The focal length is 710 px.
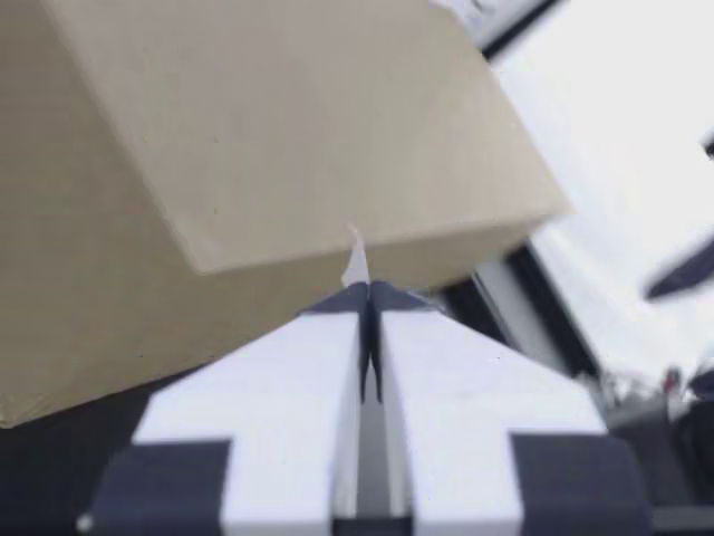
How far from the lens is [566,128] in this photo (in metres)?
0.756

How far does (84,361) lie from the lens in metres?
0.254

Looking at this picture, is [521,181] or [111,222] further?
[521,181]

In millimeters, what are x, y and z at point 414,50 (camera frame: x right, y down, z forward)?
(22, -133, 445)

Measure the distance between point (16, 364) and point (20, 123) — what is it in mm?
87

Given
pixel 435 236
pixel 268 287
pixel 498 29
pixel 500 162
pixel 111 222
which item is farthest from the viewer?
pixel 498 29

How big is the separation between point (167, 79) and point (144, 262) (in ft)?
0.221

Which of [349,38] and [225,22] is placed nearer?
[225,22]

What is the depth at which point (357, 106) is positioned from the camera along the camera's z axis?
0.343 meters

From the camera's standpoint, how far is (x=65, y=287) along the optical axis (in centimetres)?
23.6

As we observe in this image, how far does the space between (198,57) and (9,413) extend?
14.9cm

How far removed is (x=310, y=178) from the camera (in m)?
0.279

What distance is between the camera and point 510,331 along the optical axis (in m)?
0.589

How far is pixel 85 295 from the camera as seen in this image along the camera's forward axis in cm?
23.4

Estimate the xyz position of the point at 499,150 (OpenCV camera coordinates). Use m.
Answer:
(0.079, -0.075, 0.466)

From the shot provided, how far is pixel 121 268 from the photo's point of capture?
224 millimetres

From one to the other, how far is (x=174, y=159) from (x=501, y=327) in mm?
399

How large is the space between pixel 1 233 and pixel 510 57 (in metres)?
0.578

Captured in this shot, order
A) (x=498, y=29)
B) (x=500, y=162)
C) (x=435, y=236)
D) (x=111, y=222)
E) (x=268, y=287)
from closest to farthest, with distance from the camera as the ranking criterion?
(x=111, y=222)
(x=268, y=287)
(x=435, y=236)
(x=500, y=162)
(x=498, y=29)

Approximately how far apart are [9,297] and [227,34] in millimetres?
131

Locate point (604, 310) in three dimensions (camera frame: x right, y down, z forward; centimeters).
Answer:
(26.6, 5.6, 84.2)

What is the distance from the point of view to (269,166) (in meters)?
0.262

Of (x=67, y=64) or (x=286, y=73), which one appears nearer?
(x=67, y=64)
